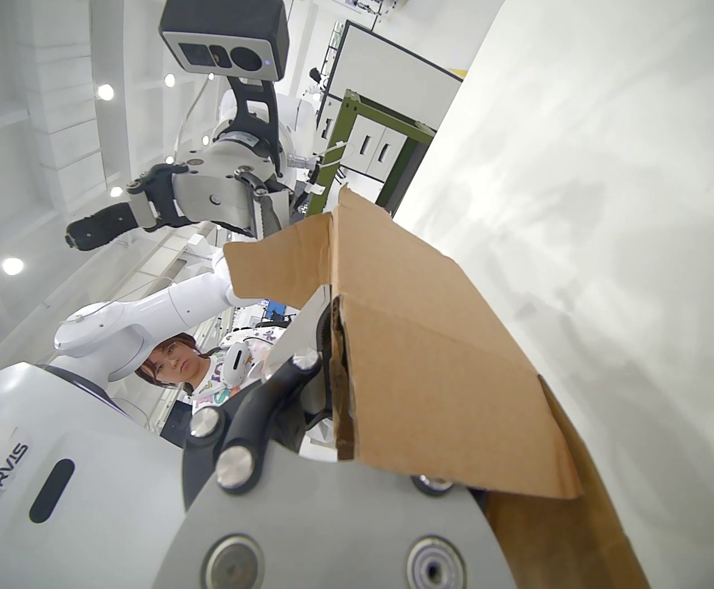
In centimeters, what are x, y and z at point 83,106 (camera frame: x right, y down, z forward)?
(-353.1, -225.3, 317.0)

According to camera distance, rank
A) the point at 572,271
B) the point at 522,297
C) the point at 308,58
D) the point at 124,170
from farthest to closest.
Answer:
the point at 308,58
the point at 124,170
the point at 522,297
the point at 572,271

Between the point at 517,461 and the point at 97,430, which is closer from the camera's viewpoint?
the point at 517,461

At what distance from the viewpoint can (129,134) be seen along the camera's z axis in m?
3.754

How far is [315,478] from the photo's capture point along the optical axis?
0.056 meters

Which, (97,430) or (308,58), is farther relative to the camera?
(308,58)

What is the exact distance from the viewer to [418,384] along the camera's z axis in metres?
0.068

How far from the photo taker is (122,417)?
0.377 meters

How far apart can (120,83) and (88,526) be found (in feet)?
16.971

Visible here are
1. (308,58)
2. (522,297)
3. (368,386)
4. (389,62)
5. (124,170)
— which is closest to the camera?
(368,386)

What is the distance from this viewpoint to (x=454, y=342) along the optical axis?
0.278 feet

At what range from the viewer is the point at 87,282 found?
383.2 cm

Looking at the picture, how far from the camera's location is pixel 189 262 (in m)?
5.113

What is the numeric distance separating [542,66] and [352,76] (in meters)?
1.231

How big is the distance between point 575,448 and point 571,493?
1.5cm

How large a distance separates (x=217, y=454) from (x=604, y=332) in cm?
21.3

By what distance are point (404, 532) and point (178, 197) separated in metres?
0.223

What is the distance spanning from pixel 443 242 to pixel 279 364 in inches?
12.87

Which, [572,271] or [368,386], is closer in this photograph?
[368,386]

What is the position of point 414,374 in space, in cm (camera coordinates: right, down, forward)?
(1.7, 2.6, 7.0)

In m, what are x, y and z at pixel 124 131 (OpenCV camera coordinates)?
(-3.341, -2.142, 3.679)

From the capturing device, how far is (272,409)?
0.069 meters

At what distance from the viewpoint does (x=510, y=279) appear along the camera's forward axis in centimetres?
24.1
